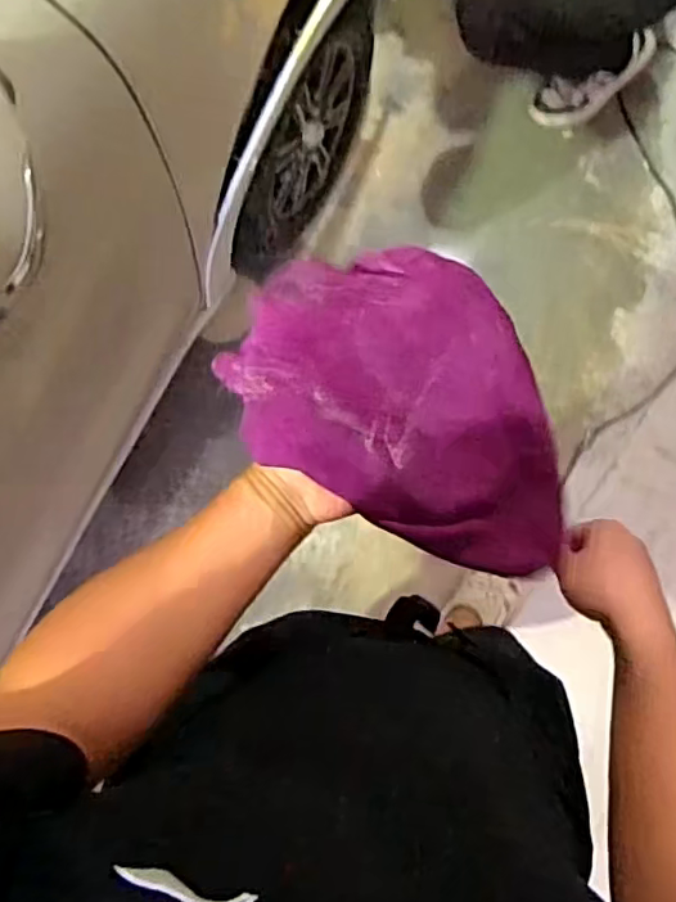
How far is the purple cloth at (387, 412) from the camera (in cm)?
52.8
